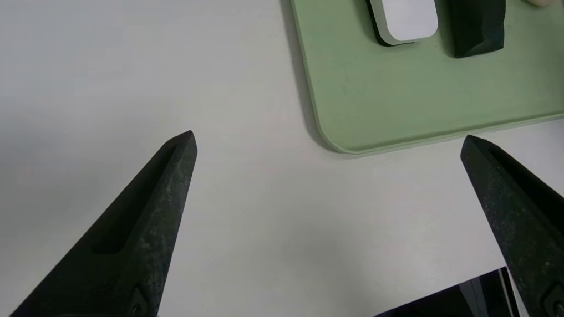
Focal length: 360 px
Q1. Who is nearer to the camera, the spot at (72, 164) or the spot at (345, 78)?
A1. the spot at (72, 164)

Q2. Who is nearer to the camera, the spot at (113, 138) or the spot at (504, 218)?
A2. the spot at (504, 218)

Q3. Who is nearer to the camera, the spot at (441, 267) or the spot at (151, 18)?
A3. the spot at (151, 18)

